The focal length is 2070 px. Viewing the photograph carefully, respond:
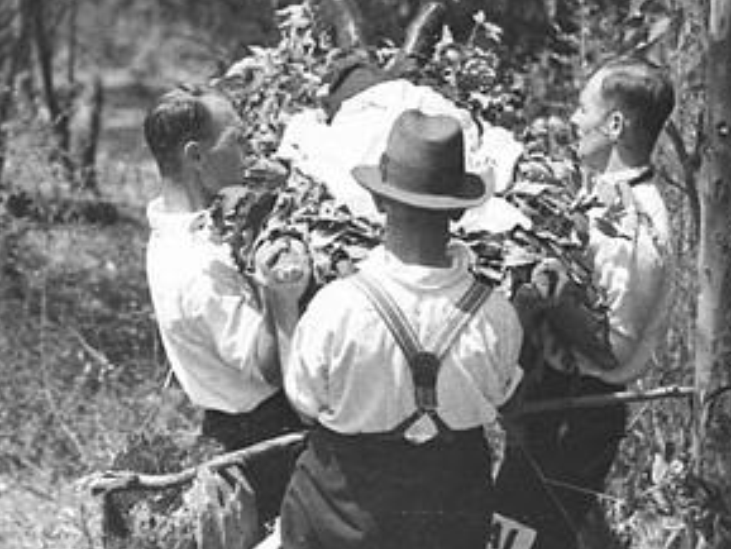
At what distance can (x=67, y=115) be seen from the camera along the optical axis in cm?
1069

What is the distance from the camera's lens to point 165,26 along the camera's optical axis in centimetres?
1648

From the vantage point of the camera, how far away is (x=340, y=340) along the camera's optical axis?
4406 mm

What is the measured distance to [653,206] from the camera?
5139mm

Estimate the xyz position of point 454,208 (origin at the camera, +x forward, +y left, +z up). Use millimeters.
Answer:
(4410, -188, 140)

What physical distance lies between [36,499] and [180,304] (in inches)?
144

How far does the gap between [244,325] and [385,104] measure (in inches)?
26.5

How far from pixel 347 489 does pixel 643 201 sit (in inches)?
44.1

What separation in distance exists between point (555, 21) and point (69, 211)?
2908 millimetres

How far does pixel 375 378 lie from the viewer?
441 cm

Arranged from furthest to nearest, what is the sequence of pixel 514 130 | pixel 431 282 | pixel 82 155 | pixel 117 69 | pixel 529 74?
pixel 117 69 → pixel 82 155 → pixel 529 74 → pixel 514 130 → pixel 431 282

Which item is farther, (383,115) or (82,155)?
(82,155)

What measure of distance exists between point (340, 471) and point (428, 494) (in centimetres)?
20

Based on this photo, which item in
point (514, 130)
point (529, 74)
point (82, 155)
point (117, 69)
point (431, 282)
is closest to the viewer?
point (431, 282)

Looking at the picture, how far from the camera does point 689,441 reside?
4897mm

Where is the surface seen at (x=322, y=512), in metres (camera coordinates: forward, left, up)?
(4.60, 0.10, -0.53)

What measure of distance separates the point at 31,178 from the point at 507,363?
5983mm

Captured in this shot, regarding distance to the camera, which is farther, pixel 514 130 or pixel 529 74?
pixel 529 74

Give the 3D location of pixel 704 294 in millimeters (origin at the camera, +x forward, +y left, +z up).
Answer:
(4672, -761, -45)

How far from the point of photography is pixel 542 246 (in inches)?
186

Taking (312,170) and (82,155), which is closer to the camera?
(312,170)

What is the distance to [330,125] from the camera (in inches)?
205

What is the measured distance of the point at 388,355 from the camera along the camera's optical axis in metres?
4.41
